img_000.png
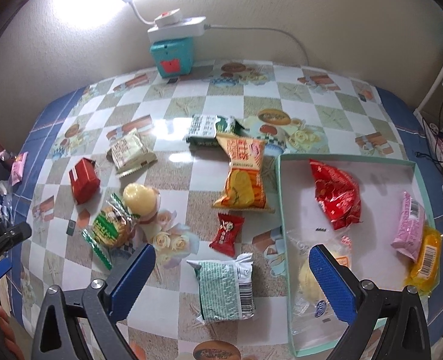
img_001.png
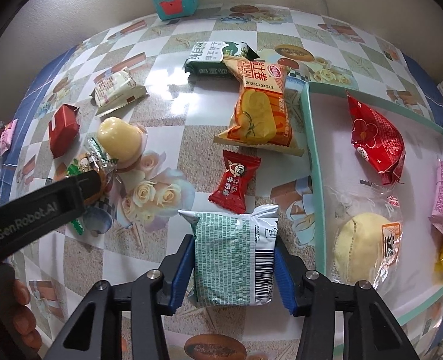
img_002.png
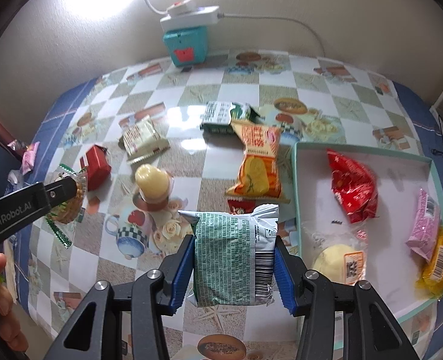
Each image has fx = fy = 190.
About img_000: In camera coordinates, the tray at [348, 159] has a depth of 8.3 inches.
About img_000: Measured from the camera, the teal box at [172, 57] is 12.0 inches away.
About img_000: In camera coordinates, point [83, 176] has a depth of 8.6 inches.
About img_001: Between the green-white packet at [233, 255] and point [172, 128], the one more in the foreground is the green-white packet at [233, 255].
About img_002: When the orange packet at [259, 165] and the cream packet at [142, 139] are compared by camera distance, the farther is the cream packet.
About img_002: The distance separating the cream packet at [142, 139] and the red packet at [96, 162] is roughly 3.0 inches.
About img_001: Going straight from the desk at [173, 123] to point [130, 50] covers 7.8 inches.
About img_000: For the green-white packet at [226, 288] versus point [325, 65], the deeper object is point [325, 65].
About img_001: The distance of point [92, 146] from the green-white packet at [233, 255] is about 6.9 inches.
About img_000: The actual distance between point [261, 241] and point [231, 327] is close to 4.2 inches.
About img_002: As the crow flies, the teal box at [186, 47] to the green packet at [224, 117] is 8.3 inches.
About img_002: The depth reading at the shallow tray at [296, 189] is 6.8 inches.
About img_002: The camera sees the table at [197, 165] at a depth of 9.2 inches.
